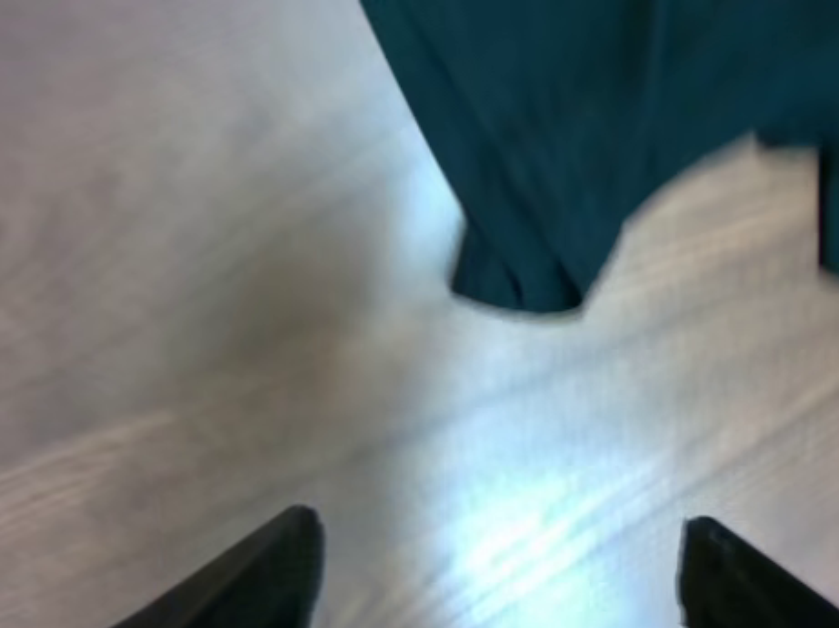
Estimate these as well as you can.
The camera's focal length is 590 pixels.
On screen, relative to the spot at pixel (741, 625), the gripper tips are higher.
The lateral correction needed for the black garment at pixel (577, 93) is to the right.
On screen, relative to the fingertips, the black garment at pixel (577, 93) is higher.
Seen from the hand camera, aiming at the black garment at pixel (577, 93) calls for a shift up.
